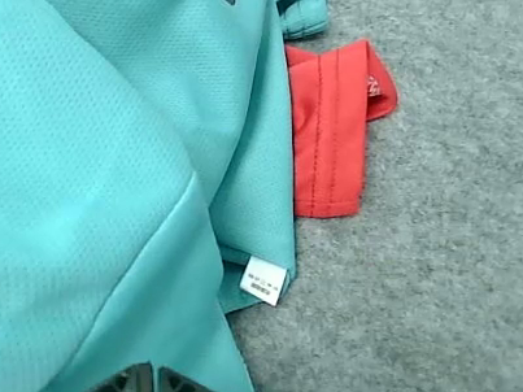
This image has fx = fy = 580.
Which is it for the red shirt seen at column 332, row 125 to reach the crumpled teal shirt seen at column 7, row 165: farther from the camera, or closer to it? Answer: Closer.
From the small white tag seen at column 264, row 281, in which camera directions and by how much does the red shirt seen at column 332, row 125 lie? Left/right, up/down, forward/back please. Answer: Right 2.7 centimeters, then up 5.6 centimeters, then forward 1.8 centimeters.
The crumpled teal shirt seen at column 7, row 165 stays where it is. Does the red shirt seen at column 332, row 125 need to be moved left or right to reach it? Answer: Left.
